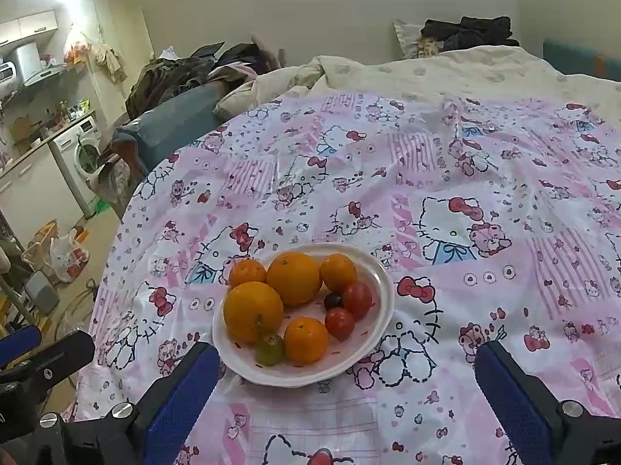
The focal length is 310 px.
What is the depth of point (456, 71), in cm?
99.3
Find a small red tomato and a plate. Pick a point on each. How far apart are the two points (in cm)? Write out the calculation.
Small red tomato: at (340, 322), depth: about 29.4 cm
Plate: at (279, 372), depth: about 27.7 cm
Offset across the image: about 7.5 cm
Depth offset = 29.4 - 27.7 = 1.7 cm
Straight-line distance = sqrt(offset across the image^2 + depth offset^2) = sqrt(7.5^2 + 1.7^2) = 7.7 cm
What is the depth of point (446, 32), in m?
1.159
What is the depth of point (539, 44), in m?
1.036
